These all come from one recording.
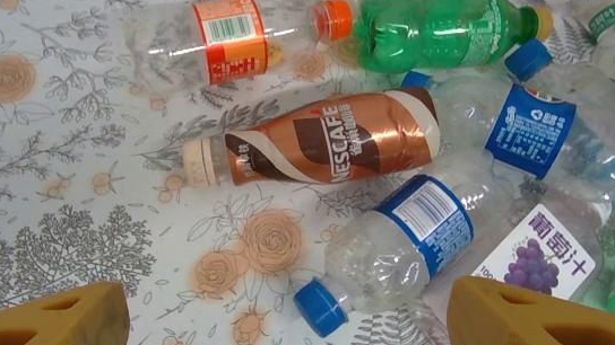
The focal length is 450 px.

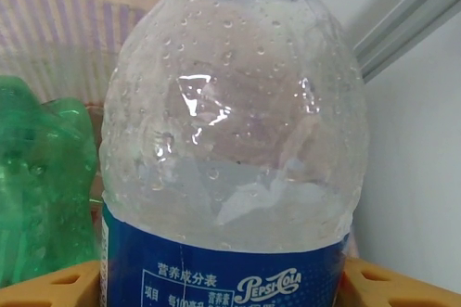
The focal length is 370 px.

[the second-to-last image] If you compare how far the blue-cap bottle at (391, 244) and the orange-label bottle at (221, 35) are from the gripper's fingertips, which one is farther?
the orange-label bottle
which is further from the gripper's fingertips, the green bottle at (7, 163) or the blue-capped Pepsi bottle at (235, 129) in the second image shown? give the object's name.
the green bottle
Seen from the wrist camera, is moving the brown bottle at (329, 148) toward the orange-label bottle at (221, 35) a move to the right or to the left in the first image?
left
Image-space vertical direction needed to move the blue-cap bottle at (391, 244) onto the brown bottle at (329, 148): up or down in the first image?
up
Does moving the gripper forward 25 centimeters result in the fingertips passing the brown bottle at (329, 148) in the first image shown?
yes
